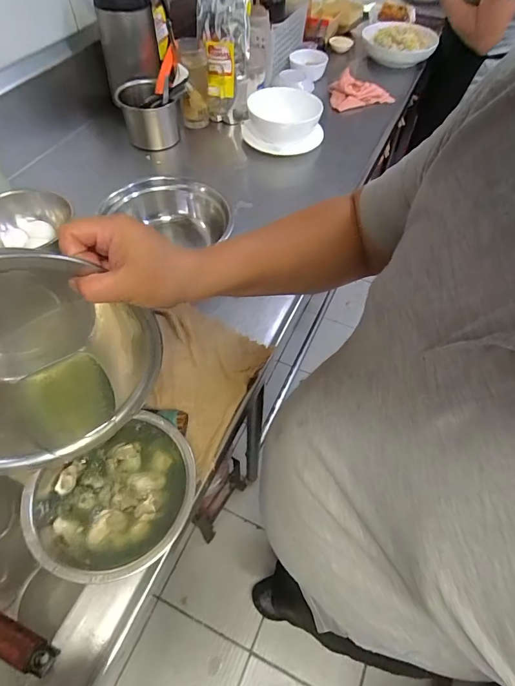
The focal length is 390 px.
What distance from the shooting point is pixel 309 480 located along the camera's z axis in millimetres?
348

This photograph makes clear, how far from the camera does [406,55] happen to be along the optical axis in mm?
1182

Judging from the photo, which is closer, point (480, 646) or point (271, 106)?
point (480, 646)

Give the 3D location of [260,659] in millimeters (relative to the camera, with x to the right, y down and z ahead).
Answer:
(8, 897, 1094)

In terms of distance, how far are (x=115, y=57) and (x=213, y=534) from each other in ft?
4.563

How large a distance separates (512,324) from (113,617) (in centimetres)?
46.7

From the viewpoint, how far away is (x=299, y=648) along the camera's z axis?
111.1 cm

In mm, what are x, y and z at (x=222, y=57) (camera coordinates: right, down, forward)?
(-79, -652, 882)

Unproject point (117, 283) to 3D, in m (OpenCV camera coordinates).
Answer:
(-0.117, -0.050, 0.321)

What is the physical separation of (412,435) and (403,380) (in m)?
0.039

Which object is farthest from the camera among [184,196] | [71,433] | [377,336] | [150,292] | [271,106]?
[271,106]

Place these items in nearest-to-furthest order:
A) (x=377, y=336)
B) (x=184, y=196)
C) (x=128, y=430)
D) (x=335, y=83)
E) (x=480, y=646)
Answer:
(x=480, y=646)
(x=377, y=336)
(x=128, y=430)
(x=184, y=196)
(x=335, y=83)

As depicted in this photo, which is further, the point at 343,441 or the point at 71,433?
the point at 71,433

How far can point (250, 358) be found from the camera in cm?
57.9

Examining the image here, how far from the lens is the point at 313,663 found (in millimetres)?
1094

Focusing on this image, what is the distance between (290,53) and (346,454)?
1.221 meters

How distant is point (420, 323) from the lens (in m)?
0.261

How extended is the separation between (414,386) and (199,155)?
88.4 centimetres

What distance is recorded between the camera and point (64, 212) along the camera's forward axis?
696mm

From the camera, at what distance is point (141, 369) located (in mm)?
435

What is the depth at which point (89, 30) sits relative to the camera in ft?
2.930

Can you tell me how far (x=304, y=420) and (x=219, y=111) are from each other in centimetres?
88.5

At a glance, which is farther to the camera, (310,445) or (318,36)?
(318,36)
